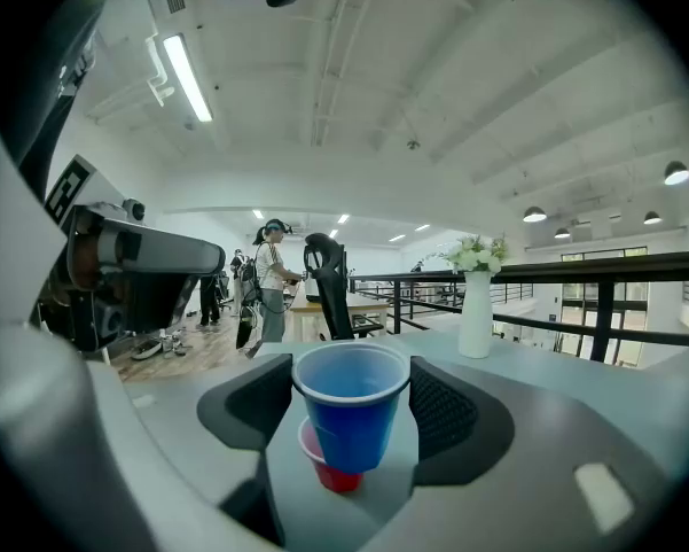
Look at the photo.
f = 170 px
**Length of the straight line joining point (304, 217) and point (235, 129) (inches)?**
That's roughly 144.6 in.

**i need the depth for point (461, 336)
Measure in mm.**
Close to 431 mm.

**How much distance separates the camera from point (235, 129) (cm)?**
Somewhere near 219.6 cm.

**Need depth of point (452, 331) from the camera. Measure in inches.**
Depth: 24.7 in.

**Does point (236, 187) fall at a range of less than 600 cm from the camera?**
Yes.

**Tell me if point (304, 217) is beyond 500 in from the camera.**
No.

